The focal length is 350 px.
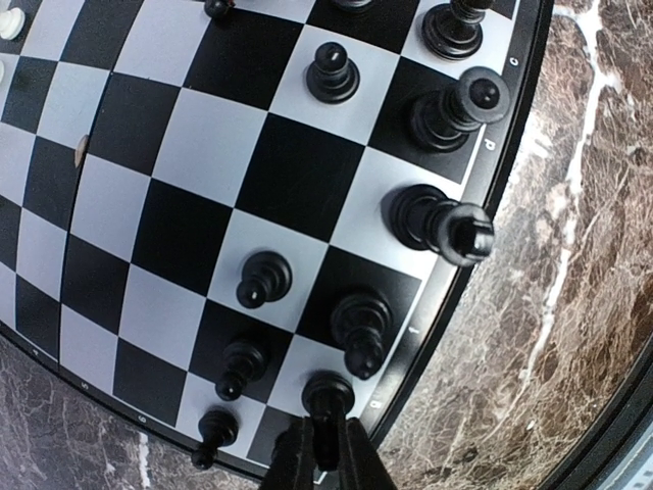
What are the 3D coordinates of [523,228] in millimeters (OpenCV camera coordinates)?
(78, -7, 117)

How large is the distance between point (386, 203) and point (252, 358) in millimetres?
65

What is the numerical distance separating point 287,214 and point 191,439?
0.101 meters

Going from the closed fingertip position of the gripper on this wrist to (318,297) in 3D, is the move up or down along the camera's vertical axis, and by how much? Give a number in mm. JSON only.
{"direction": "up", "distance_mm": 38}

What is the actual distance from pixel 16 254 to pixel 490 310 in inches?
8.00

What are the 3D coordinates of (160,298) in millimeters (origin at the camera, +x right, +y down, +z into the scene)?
(-55, 18, 114)

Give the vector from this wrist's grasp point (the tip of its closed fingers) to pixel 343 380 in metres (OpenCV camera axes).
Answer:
(0.006, -0.009, 0.019)

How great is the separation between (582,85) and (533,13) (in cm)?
4.0

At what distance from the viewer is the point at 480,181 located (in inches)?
3.92

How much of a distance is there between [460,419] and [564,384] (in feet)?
0.176

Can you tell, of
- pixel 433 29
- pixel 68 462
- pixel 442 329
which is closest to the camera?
pixel 433 29

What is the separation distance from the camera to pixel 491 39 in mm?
91

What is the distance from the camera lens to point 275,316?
111mm

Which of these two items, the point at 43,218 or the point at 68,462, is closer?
the point at 43,218

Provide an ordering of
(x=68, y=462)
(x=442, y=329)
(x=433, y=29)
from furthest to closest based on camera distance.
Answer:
1. (x=68, y=462)
2. (x=442, y=329)
3. (x=433, y=29)

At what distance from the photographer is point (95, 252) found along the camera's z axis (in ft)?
0.371

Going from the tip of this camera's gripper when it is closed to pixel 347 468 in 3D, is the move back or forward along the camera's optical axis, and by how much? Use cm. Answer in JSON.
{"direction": "back", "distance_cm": 2.8}

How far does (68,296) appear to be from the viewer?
4.63 inches

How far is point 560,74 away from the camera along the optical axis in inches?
4.14

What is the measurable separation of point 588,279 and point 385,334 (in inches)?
3.74

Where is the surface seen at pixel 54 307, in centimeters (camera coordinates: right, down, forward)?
(-11.3, 2.6, 11.9)

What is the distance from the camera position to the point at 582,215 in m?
0.114

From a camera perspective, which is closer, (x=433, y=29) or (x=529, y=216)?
(x=433, y=29)

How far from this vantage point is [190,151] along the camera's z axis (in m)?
0.104

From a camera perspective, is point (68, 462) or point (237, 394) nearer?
point (237, 394)

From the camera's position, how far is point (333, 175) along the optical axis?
0.103m

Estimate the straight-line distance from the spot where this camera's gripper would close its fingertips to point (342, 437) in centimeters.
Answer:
1.6
